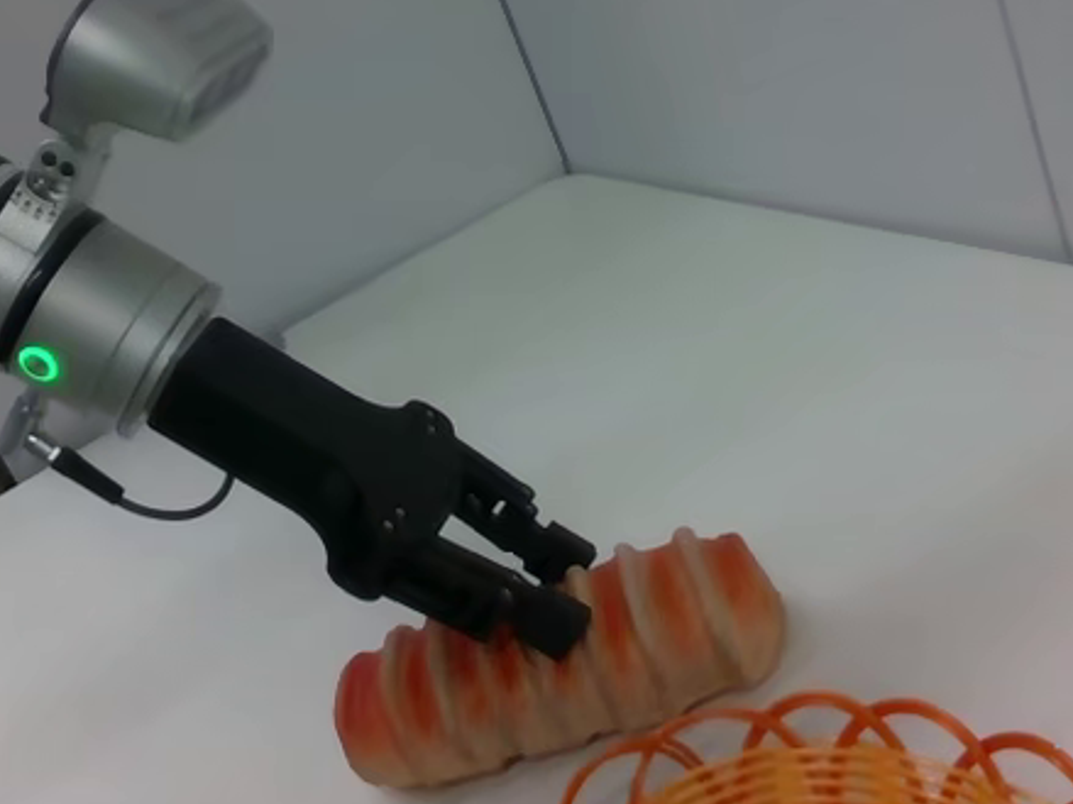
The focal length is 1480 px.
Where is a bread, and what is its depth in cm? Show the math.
Position in the image: (692, 602)
Endpoints: (340, 744), (772, 587)
Size in pixels = sqrt((772 - 340)**2 + (744 - 587)**2) = 460 px
Real size ~ 14.5 cm
Distance from the camera = focal length * real size / size in pixels = 1480 * 14.5 / 460 = 46.7 cm
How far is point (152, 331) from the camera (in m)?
0.423
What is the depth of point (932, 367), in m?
0.594
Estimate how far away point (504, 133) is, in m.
0.993
